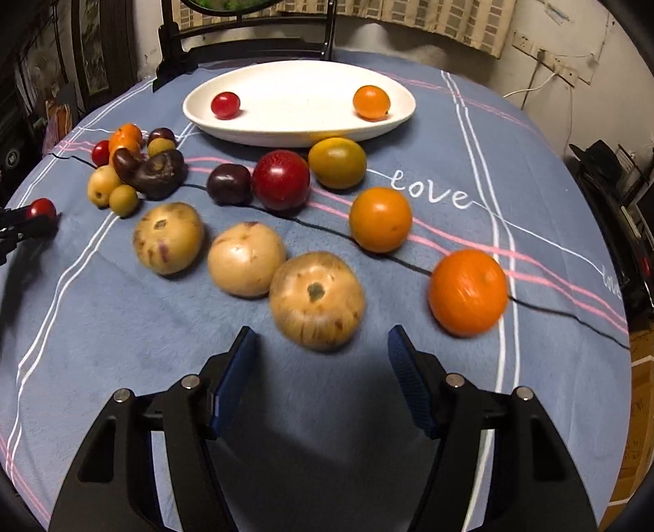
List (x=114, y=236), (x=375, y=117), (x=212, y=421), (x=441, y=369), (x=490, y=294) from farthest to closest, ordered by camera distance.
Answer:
1. (x=375, y=117)
2. (x=114, y=236)
3. (x=490, y=294)
4. (x=441, y=369)
5. (x=212, y=421)

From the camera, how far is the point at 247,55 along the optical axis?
13.50 inches

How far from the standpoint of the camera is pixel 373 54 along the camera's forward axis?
1.395 feet

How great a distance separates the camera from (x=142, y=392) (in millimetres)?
95

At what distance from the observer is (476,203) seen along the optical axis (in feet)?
0.56

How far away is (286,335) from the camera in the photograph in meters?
0.11

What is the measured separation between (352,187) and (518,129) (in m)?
0.34

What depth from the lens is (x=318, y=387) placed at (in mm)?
111

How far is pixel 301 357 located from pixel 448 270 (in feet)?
0.27

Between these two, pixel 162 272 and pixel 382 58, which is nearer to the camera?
pixel 162 272

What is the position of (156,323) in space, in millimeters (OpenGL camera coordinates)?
(-96, -33, -118)

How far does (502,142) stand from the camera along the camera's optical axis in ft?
0.79

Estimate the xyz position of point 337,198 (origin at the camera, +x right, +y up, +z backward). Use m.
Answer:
(0.008, 0.048, -0.178)

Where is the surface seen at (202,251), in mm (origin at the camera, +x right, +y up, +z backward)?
(-78, 9, -147)

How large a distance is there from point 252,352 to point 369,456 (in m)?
0.07

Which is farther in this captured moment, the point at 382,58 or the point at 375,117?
the point at 382,58

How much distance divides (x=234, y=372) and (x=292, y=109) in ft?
0.88

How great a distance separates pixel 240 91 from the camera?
269mm

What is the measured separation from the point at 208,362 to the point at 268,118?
241 millimetres

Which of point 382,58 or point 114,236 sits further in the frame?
point 382,58

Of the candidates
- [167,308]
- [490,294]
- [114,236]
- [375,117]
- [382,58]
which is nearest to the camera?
[490,294]

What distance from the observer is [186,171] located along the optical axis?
0.18m

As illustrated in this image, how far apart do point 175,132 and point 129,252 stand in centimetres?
16.9
